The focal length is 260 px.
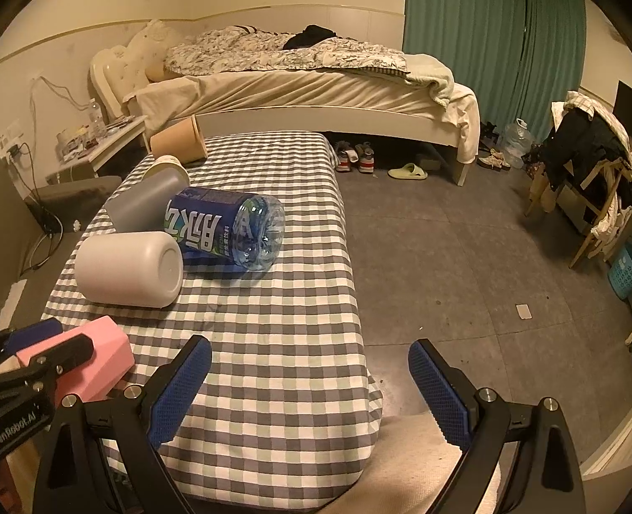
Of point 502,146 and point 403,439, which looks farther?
point 502,146

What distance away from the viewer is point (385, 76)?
0.976m

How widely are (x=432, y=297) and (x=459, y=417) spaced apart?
2.871 feet

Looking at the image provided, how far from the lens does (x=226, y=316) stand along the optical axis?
0.213 meters

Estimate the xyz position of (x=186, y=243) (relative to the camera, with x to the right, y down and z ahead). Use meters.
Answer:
(-0.124, -0.014, 0.225)

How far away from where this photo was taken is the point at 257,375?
17.9 centimetres

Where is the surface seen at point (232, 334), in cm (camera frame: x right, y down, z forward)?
(-7.0, 6.4, 20.2)

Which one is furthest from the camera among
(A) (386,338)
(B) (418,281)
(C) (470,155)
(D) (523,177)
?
(D) (523,177)

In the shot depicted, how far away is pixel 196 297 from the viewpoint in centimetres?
22.6

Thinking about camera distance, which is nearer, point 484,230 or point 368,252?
point 368,252

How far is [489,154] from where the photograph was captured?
1758mm

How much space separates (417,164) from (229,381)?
5.298ft

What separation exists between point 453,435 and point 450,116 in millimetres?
1444

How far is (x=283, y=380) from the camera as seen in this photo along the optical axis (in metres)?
0.177

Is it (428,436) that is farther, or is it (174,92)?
(174,92)

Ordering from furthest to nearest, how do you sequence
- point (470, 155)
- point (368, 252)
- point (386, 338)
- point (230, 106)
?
point (470, 155), point (230, 106), point (368, 252), point (386, 338)

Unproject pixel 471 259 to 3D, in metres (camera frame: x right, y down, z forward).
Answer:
(0.676, 0.006, 0.977)

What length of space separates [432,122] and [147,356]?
4.711ft

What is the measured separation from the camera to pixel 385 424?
0.557 ft

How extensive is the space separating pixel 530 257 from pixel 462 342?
747mm

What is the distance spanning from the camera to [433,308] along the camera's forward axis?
2.683 feet

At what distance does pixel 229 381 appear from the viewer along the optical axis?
17.4cm
